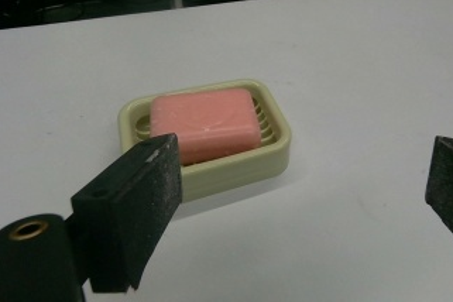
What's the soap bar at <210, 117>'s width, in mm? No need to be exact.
53
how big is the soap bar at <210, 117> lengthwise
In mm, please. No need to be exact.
74
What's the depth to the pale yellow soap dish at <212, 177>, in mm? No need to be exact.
215
